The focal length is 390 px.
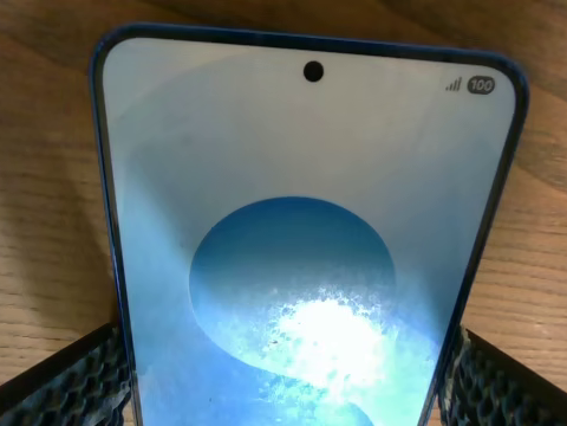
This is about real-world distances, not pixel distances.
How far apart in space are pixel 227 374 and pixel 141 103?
5.9 centimetres

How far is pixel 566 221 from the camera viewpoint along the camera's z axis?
10.1cm

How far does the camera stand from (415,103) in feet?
0.209

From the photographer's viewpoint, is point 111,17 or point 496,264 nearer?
point 111,17

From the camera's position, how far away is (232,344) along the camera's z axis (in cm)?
8.2

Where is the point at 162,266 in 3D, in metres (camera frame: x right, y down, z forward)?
(-0.024, 0.011, 0.076)

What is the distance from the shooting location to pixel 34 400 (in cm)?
6.6

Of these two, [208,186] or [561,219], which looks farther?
[561,219]

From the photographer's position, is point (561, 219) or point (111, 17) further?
point (561, 219)

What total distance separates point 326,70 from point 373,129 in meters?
0.013

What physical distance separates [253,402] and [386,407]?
1.30 inches

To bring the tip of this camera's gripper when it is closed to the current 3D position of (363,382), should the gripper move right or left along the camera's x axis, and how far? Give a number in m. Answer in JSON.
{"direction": "right", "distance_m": 0.018}

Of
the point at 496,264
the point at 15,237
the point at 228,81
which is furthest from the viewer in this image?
the point at 496,264

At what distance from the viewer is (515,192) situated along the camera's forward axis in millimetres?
95

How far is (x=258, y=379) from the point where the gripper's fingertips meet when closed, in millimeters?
12

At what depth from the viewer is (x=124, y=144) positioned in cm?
6.8

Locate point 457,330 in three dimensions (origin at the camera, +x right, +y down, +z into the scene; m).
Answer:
(0.042, 0.029, 0.092)

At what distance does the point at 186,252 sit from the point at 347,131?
3.8 cm

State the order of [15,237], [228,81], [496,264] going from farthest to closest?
[496,264]
[15,237]
[228,81]

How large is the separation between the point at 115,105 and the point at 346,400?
3.14 inches

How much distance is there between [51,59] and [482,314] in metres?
0.122

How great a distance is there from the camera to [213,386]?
8.7 centimetres

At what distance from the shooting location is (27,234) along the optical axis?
0.268 ft

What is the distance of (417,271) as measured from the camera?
76mm

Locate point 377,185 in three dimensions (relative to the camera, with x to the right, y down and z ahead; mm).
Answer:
(17, -5, 68)

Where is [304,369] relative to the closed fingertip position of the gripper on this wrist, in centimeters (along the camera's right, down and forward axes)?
(0.4, 0.1, -1.0)
